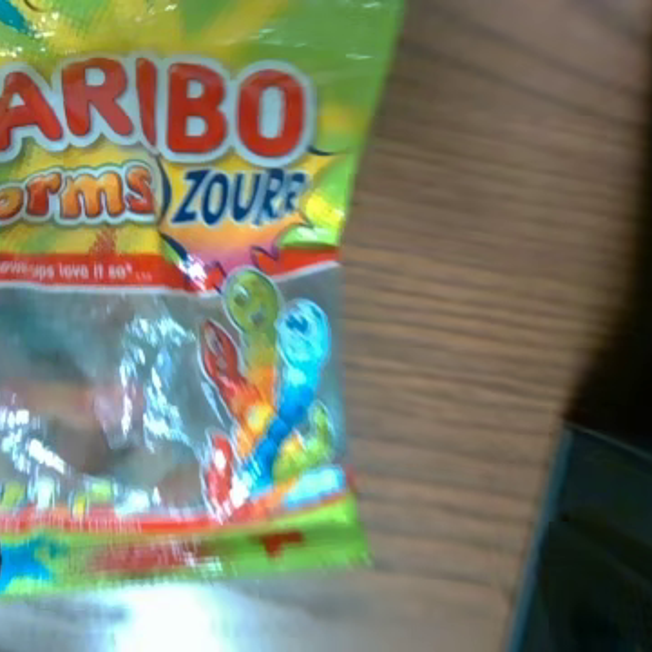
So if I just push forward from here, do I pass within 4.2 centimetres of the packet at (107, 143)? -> no
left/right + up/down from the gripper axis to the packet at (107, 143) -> Go 1.7 inches left and 1.8 inches up.
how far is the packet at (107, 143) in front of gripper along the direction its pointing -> Looks like 3.9 inches.
